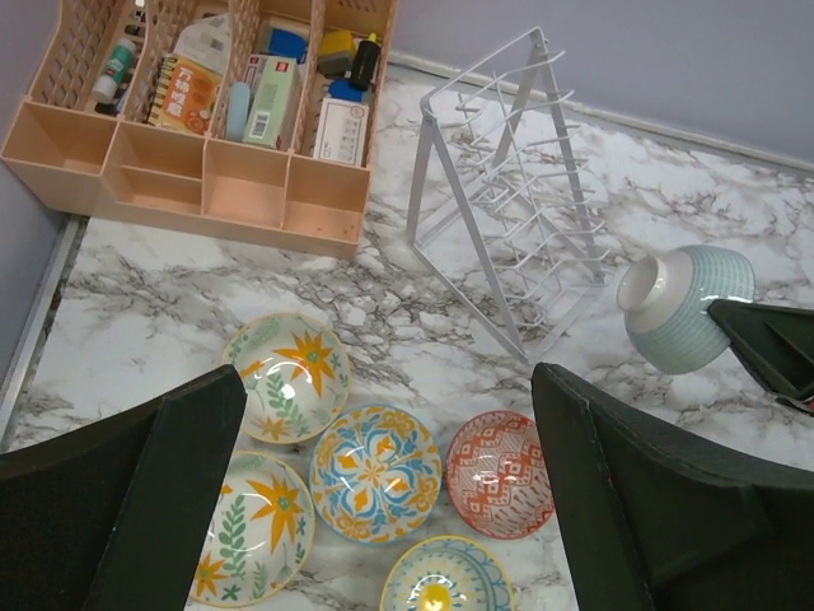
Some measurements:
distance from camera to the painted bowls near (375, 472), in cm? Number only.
49.2
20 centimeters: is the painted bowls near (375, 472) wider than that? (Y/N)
N
